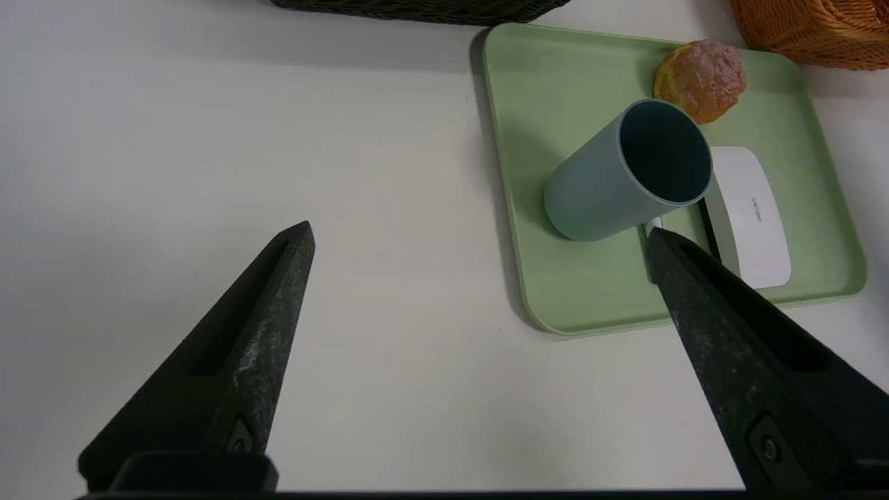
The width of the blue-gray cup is 6.5 centimetres.
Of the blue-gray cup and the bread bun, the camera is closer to the blue-gray cup.
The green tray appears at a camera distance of 39.3 centimetres.
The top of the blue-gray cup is 10.6 centimetres above the table.
